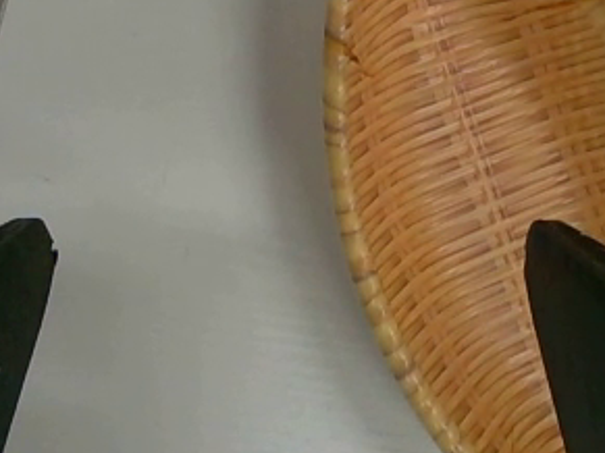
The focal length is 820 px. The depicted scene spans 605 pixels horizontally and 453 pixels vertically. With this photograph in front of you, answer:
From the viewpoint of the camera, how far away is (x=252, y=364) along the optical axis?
0.24m

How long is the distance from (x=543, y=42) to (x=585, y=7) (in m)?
0.02

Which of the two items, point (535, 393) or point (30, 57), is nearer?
point (30, 57)

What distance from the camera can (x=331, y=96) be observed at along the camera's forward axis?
0.678ft

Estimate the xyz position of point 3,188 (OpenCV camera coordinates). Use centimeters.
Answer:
(-8.3, -1.1, 22.7)

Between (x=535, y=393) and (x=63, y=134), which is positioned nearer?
(x=63, y=134)

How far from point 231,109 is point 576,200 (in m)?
0.11

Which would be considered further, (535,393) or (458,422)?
(535,393)

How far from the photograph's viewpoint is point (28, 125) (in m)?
0.23

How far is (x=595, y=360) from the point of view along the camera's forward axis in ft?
0.37

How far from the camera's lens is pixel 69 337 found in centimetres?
23.4

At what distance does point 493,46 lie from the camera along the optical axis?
23.9cm

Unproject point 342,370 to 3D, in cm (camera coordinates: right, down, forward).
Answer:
(1.2, 4.3, 24.9)

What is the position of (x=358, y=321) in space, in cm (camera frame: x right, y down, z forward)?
(1.7, 2.8, 24.8)

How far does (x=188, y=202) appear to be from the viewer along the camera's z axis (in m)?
0.24

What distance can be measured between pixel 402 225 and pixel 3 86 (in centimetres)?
11.8

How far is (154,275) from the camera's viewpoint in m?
0.24

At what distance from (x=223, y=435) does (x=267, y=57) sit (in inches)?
4.38

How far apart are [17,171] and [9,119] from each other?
0.01 m

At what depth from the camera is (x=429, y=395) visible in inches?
8.66

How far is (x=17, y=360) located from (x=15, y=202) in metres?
0.10
